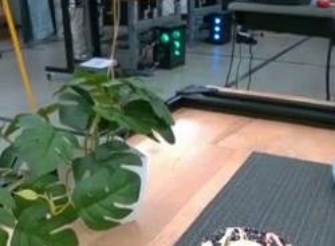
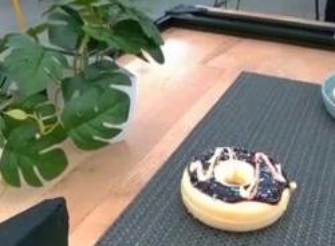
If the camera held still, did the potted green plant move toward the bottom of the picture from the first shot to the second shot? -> no
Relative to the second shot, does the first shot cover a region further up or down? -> up
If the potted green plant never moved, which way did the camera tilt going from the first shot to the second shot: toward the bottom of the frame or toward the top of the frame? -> toward the bottom of the frame
